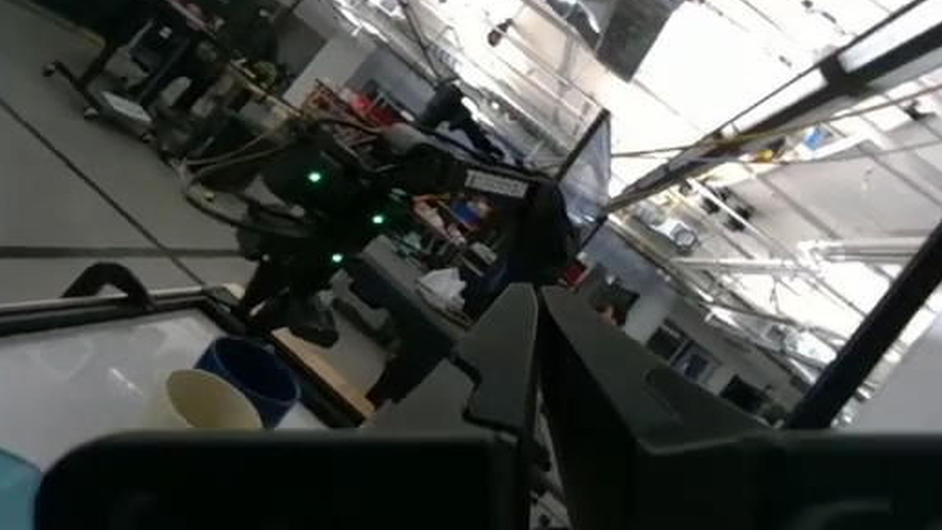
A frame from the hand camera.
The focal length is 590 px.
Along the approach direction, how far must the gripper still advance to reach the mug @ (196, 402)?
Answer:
10.1 inches
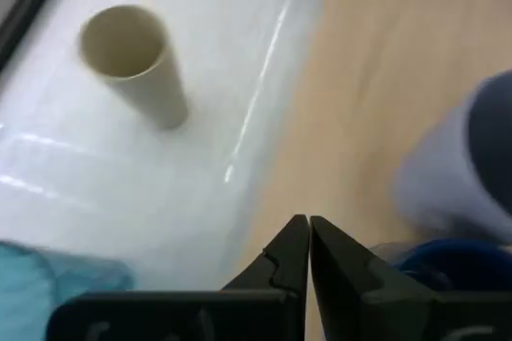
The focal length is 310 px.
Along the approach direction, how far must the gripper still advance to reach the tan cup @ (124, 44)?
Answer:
9.0 inches
